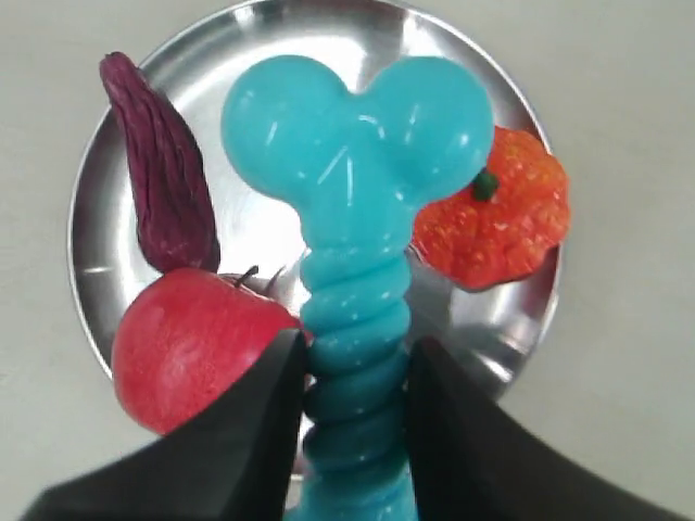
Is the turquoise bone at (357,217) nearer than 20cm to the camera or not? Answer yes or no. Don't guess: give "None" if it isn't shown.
Yes.
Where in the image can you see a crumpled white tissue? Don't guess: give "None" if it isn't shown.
None
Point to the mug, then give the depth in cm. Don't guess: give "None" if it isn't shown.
None
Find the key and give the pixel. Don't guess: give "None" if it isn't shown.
None
